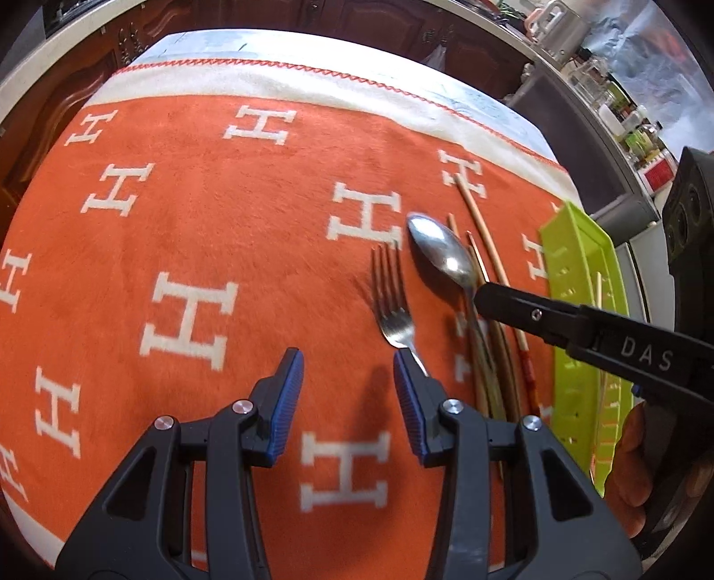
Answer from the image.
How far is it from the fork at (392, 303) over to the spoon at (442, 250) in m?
0.046 m
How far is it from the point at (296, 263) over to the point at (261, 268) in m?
0.019 m
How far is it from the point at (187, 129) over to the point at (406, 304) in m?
0.199 m
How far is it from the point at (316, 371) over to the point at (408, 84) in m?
0.327 m
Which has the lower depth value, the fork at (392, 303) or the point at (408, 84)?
The fork at (392, 303)
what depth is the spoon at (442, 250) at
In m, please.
0.163 m
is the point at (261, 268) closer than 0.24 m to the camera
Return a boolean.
True
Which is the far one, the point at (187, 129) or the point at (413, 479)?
The point at (187, 129)
